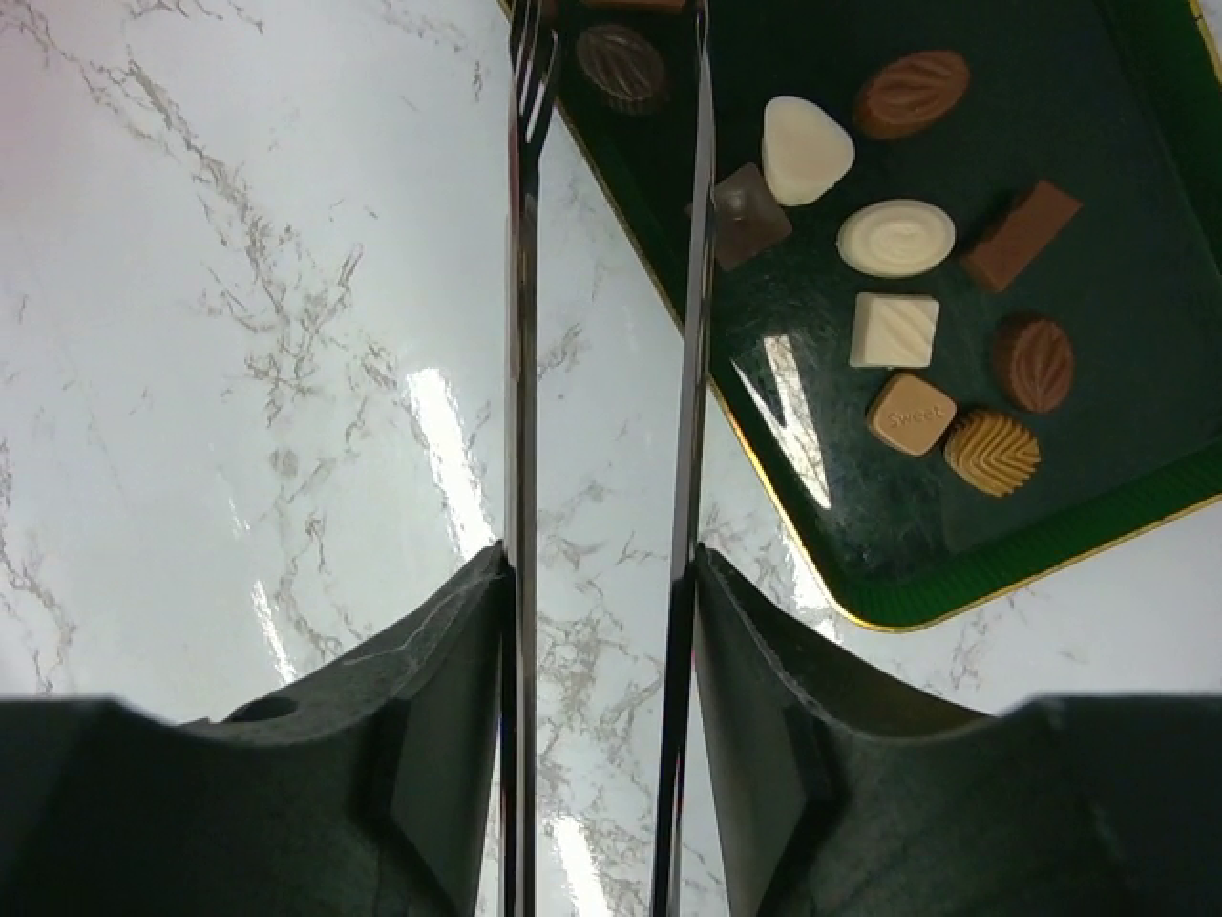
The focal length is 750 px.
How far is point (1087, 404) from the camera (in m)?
0.27
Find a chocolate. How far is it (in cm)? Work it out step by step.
Location: (1045, 211)
Opposite edges: (1004, 218), (1039, 253)
Apparent size = sqrt((1039 - 1004)^2 + (253 - 218)^2) = 49 px
True size: about 1.6 cm
Depth = focal length * true size / apparent size = 750 * 1.6 / 49 = 24.5 cm
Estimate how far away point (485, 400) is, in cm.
30.2
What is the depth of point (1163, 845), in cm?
3.0
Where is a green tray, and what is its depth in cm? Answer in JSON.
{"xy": [1093, 96], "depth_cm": 24.9}
